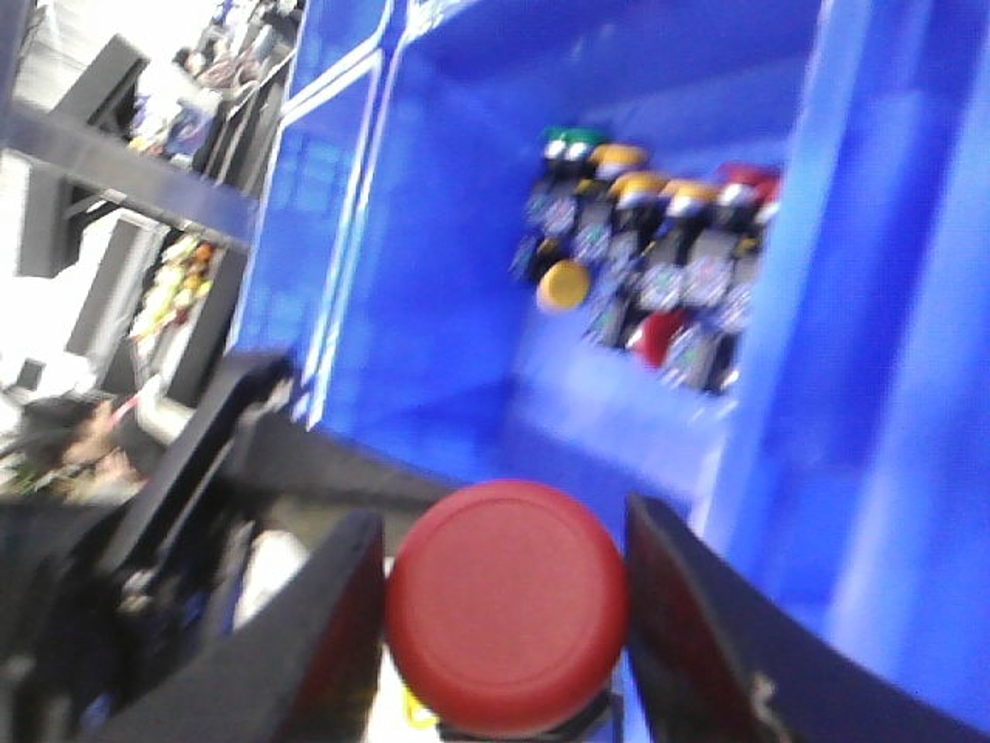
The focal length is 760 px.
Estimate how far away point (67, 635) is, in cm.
15.7
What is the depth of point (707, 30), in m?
0.44
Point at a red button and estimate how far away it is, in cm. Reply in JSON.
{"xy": [506, 610], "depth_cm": 10.3}
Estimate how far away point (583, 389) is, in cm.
55.5
